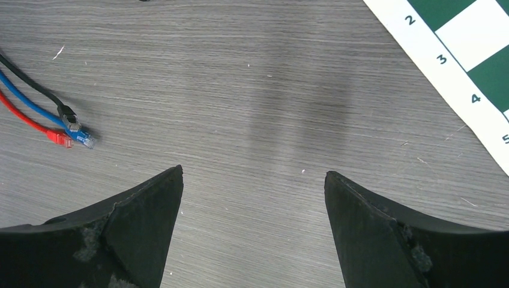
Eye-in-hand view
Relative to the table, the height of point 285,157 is 0.0 centimeters.
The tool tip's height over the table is 9.6 centimeters.
